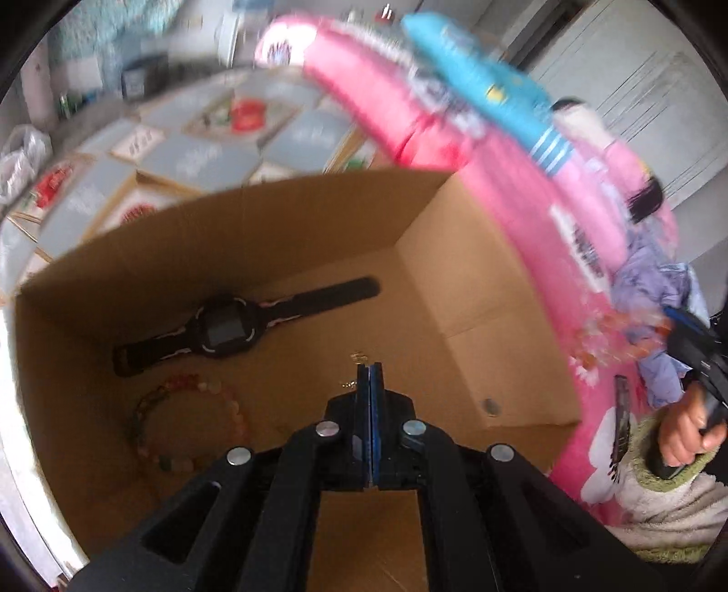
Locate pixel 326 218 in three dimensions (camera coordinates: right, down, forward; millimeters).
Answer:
(-26, -60, 183)

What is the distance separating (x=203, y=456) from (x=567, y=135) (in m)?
1.240

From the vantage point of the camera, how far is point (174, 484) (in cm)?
13.9

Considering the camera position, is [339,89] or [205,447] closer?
[205,447]

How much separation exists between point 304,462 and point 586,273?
554mm

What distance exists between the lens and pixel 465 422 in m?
0.244

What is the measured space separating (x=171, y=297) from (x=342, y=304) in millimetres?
140

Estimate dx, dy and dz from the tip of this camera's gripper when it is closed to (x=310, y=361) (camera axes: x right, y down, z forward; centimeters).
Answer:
(-4.3, 0.8, 8.5)

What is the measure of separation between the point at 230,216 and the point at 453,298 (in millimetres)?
199

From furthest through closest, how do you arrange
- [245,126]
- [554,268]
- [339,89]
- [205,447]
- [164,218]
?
[339,89] → [554,268] → [245,126] → [205,447] → [164,218]

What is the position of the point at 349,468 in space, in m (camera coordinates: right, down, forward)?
(-0.004, 0.045, 0.070)

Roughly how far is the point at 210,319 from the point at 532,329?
24.2cm

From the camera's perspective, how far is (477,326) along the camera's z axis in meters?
0.237

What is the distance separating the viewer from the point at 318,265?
24.2 centimetres

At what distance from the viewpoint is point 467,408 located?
0.251m

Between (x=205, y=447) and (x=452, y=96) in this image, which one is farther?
(x=452, y=96)

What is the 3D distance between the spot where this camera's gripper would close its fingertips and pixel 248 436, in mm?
113

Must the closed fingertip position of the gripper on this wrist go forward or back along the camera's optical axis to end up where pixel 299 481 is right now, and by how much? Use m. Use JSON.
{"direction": "back", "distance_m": 0.073}

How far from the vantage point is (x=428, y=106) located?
1.274ft

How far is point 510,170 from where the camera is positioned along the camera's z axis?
0.415 metres

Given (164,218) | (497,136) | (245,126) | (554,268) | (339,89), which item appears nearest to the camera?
(164,218)

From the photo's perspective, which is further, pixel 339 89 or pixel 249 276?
pixel 339 89

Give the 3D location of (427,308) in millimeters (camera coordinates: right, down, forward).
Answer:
(63, 2, 276)

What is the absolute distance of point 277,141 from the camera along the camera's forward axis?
292mm

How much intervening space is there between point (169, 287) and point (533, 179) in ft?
1.978

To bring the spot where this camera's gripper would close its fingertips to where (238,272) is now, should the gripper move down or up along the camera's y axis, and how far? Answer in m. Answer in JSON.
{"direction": "up", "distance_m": 0.060}

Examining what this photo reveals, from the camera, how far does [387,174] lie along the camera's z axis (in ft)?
0.545
